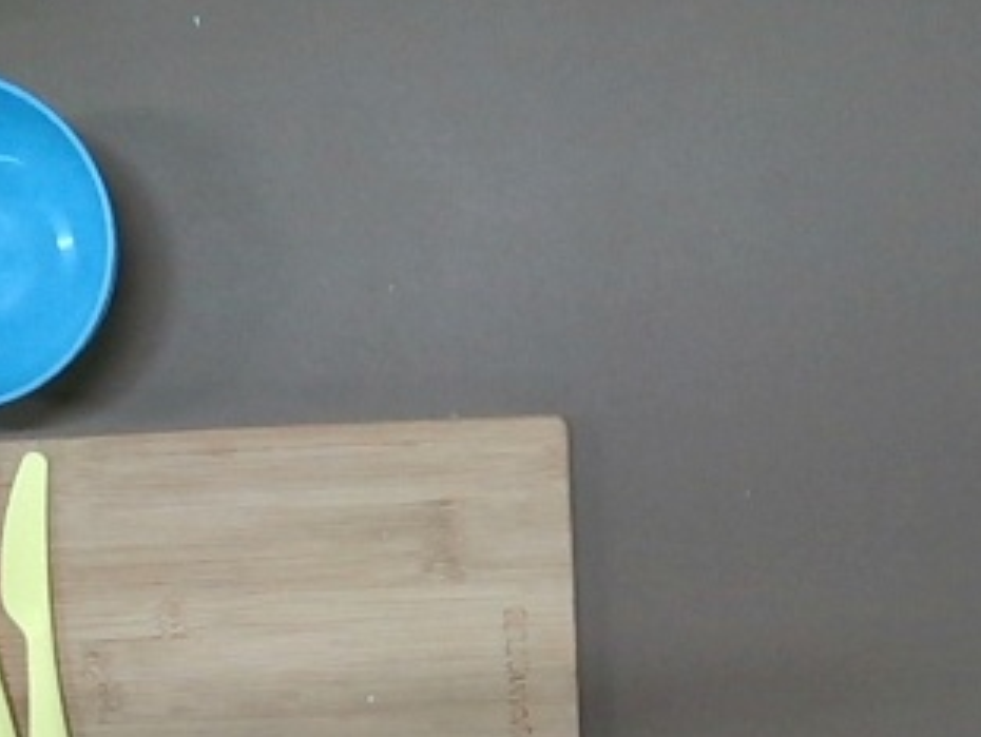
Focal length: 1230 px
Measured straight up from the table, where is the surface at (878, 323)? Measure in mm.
0

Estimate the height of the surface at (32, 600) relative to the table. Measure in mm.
18

